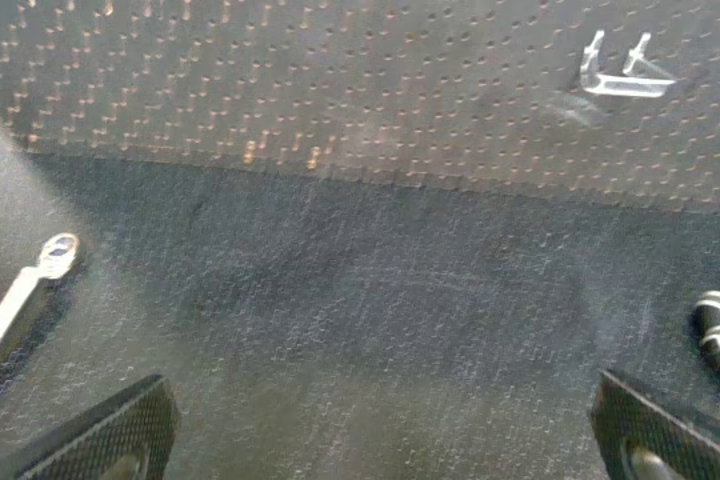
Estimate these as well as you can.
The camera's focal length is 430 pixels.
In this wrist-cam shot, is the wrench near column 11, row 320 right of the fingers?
No
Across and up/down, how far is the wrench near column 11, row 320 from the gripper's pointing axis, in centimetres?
21 centimetres to the left, 7 centimetres down
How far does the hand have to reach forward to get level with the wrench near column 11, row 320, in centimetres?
About 11 centimetres
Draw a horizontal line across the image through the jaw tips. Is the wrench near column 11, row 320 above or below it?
Above
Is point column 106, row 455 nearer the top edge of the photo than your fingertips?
No
